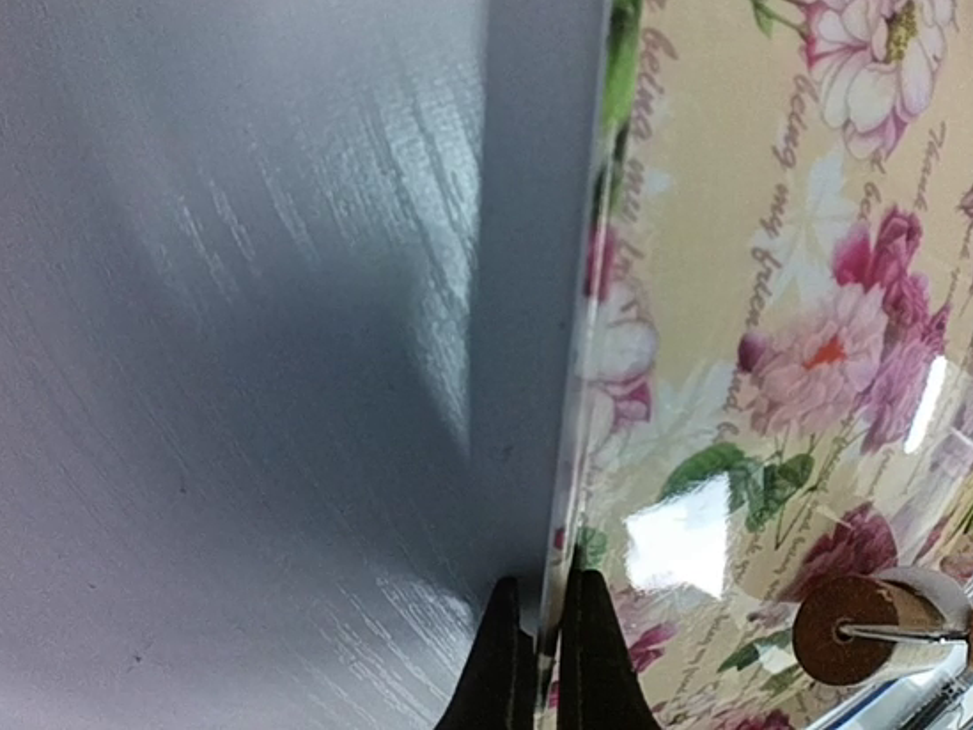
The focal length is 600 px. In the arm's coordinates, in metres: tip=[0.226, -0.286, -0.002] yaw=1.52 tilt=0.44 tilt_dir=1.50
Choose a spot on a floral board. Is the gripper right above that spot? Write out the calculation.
Floral board: pixel (856, 241)
Going straight down, the gripper lands at: (544, 595)
Offset right in the image ≈ 0.052 m
Offset up in the image ≈ 0.057 m
Image right, in the arm's axes = (cos(yaw), sin(yaw)) = (cos(1.52), sin(1.52)) = (0.051, 0.999)
Image up, in the arm's axes = (-sin(yaw), cos(yaw)) = (-0.999, 0.051)
Move = offset right × image right + offset up × image up = 0.052 × (0.051, 0.999) + 0.057 × (-0.999, 0.051) = (-0.054, 0.055) m
Target = tip + move = (0.226, -0.286) + (-0.054, 0.055) = (0.172, -0.231) m
Distance to move = √((-0.054)² + 0.055²) = 0.077 m
Lined up (within 0.02 m)? 0.077 ≥ 0.02, so no
